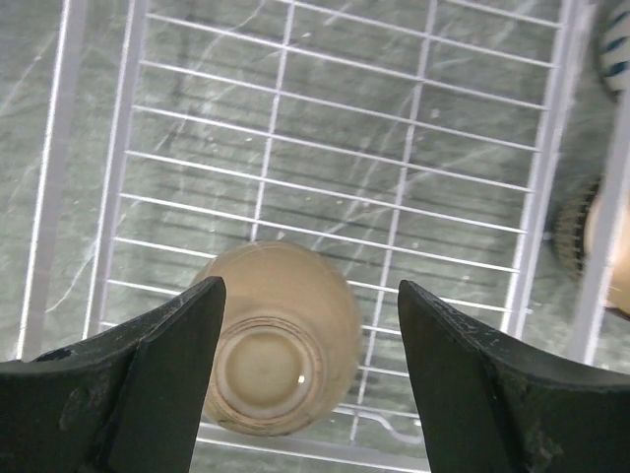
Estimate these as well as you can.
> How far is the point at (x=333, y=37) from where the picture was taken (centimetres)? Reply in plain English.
The depth of the point at (x=333, y=37) is 27.4 cm.
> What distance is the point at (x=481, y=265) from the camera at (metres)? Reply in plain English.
The point at (x=481, y=265) has a depth from the camera of 0.292 m.
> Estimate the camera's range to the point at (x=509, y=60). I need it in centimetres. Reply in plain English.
The depth of the point at (x=509, y=60) is 28.6 cm.
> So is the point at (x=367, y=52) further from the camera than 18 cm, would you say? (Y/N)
Y
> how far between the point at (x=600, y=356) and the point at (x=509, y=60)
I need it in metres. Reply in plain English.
The straight-line distance between the point at (x=600, y=356) and the point at (x=509, y=60) is 0.243 m.
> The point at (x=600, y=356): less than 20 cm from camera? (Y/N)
N
